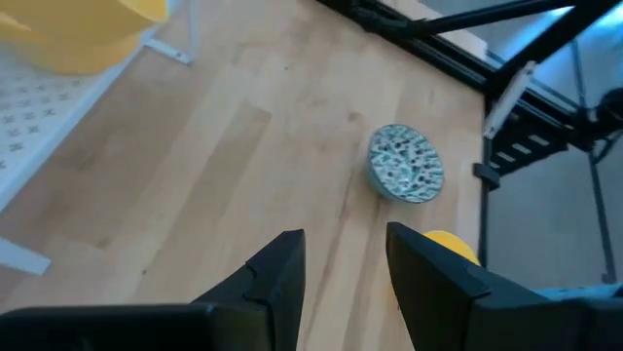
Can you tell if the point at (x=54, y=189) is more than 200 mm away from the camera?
yes

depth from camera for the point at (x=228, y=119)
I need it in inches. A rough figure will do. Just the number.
17

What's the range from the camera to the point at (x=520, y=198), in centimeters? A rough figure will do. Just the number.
179

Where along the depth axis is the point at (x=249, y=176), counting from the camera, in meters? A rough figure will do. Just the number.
0.40

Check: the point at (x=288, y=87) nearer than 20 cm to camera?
no

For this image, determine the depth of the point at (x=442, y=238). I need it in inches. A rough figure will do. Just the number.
17

